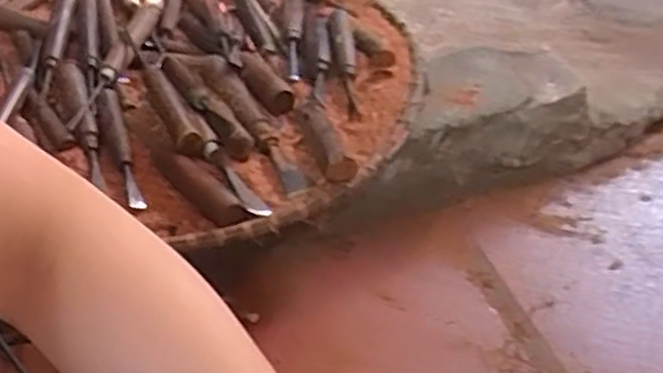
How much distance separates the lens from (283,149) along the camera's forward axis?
680 millimetres

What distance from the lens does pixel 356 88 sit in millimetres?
749

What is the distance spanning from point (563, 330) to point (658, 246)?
14.7 cm

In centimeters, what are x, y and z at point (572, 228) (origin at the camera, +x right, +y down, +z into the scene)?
(22.5, 4.5, 80.7)

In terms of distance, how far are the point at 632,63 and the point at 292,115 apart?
44.5cm

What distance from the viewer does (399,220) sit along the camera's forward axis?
0.773 metres

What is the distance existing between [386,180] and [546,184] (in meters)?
0.181

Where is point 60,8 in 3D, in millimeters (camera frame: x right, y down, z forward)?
(-286, -189, 773)

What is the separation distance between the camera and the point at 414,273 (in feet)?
2.415

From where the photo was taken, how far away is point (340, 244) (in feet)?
2.465

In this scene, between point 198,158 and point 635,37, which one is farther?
point 635,37

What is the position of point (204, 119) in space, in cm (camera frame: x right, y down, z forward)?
(-11.5, -6.0, 67.6)

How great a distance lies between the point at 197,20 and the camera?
84.7cm

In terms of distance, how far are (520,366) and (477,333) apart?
0.145 ft

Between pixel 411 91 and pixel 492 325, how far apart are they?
0.229m

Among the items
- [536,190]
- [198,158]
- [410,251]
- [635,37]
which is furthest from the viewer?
[635,37]

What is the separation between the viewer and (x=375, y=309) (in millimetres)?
708

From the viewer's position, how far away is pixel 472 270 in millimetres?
752

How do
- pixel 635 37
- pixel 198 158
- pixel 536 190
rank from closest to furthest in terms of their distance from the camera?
1. pixel 198 158
2. pixel 536 190
3. pixel 635 37

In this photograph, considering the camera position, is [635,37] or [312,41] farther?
[635,37]

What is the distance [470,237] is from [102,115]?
1.219 ft

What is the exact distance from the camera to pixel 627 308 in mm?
736
